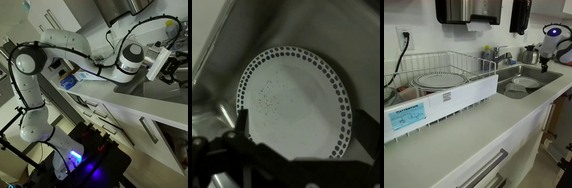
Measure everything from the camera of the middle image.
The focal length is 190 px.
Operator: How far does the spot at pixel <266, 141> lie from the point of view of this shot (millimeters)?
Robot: Approximately 378mm.
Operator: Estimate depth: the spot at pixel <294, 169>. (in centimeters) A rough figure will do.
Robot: It's 8cm away.
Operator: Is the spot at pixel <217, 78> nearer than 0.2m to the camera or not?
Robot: no
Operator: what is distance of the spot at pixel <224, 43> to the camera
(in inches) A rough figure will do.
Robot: Estimated at 14in.
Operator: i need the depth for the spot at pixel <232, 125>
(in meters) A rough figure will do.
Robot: 0.47m from the camera.
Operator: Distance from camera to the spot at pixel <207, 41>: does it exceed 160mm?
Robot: yes
